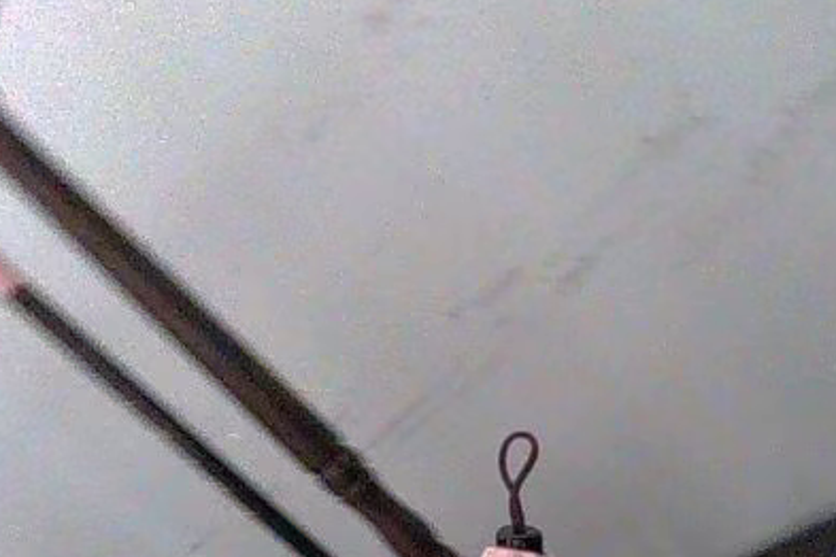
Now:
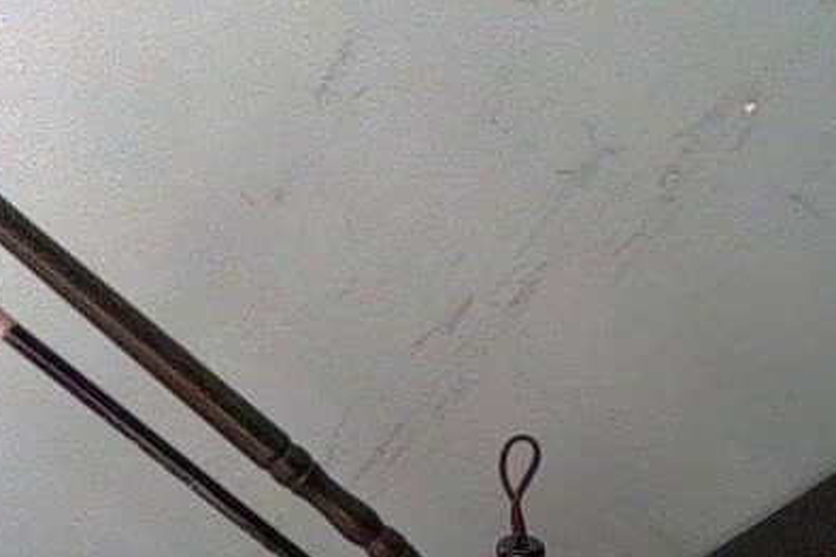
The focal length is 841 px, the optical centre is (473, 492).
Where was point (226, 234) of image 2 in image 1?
[246, 172]
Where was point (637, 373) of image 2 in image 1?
[691, 367]
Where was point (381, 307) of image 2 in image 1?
[417, 270]
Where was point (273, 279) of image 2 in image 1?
[296, 228]
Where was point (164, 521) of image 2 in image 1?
[147, 480]
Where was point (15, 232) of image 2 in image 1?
[30, 168]
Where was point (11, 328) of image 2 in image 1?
[17, 285]
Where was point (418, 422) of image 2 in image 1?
[442, 398]
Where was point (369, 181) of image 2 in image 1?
[419, 128]
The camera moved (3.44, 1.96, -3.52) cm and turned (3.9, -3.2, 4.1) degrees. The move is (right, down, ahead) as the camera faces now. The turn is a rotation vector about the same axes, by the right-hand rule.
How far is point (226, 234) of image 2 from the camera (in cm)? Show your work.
Same point in image 1: (246, 172)
Lens distortion: small
Corrected for the turn = (246, 172) rotated by (-3.9, 3.2, -4.1) degrees = (281, 254)
Shift in x = 281 - 226 = 55 px
Pixels from centre = 281 - 473 = -192 px
Depth = (focal length × move right - pixels from centre × move ahead) / shift = (841 × 3.44 - (-192) × (-3.52)) / 55 = (2893.04 - 675.84) / 55 = 2217.2 / 55 = 40.3 cm
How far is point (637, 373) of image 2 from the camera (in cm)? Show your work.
Same point in image 1: (691, 367)
Lens distortion: small
Corrected for the turn = (691, 367) rotated by (-3.9, 3.2, -4.1) degrees = (732, 406)
Shift in x = 732 - 637 = 95 px
Pixels from centre = 732 - 473 = 259 px
Depth = (focal length × move right - pixels from centre × move ahead) / shift = (841 × 3.44 - 259 × (-3.52)) / 95 = (2893.04 - (-911.68)) / 95 = 3804.72 / 95 = 40.0 cm
